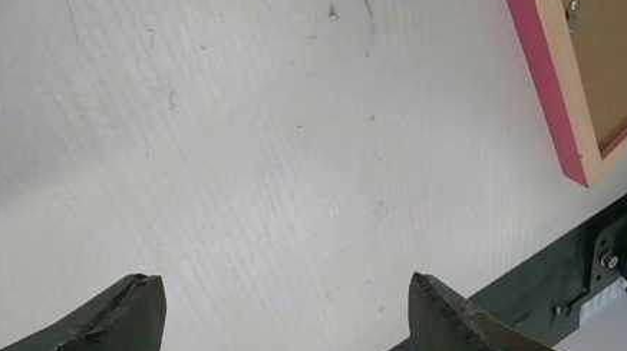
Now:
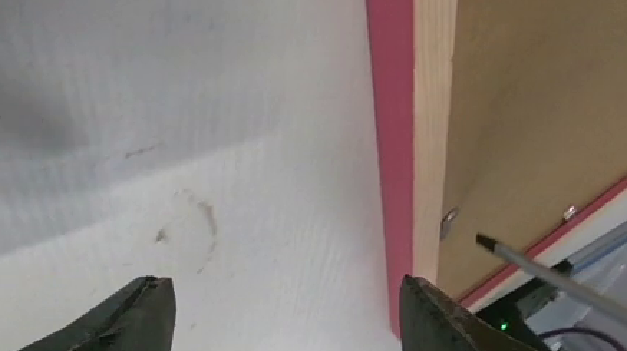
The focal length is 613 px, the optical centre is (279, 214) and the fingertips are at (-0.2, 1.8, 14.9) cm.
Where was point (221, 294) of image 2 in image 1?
[389, 85]
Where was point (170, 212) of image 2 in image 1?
out of view
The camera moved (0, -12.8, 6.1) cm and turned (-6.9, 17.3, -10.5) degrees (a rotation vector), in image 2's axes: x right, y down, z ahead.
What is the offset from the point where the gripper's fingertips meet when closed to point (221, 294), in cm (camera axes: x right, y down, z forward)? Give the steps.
Match in image 1: (389, 85)
Lens distortion: small
Corrected for the turn = (389, 85) rotated by (6.9, -17.3, 10.5) degrees = (233, 14)
Disparity in y = 14 − 294 = -280 px
Pixels from centre = 14 − 214 = -200 px
Depth = (focal length × move down − pixels from centre × move ahead) ÷ disparity = (613 × (-12.8) − (-200) × 6.1) ÷ (-280) = (-7846.4 − (-1220)) ÷ (-280) = -6626.4 ÷ (-280) = 23.7 cm
Right of the camera = (x − centre x) × depth ÷ focal length = (221 − 279) × 23.7 ÷ 613 = -2.2 cm
Down from the camera = (y − centre y) × depth ÷ focal length = (294 − 214) × 23.7 ÷ 613 = 3.1 cm
Offset = (right, down, depth) − fingertips = (-2.2, 3.1, 23.7) − (-0.2, 1.8, 14.9) = (-2.0, 1.3, 8.8) cm
Between the fingers? no
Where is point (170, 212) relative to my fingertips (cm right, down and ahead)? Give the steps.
Match in image 1: out of view, so can't triangulate
Depth by eye ≈ 18.5 cm
Right of the camera = (x − centre x) × depth ÷ focal length = (170 − 279) × 18.5 ÷ 613 = -3.3 cm
Down from the camera = (y − centre y) × depth ÷ focal length = (212 − 214) × 18.5 ÷ 613 = -0.1 cm
Offset = (right, down, depth) − fingertips = (-3.3, -0.1, 18.5) − (-0.2, 1.8, 14.9) = (-3.1, -1.9, 3.6) cm
Between the fingers? no
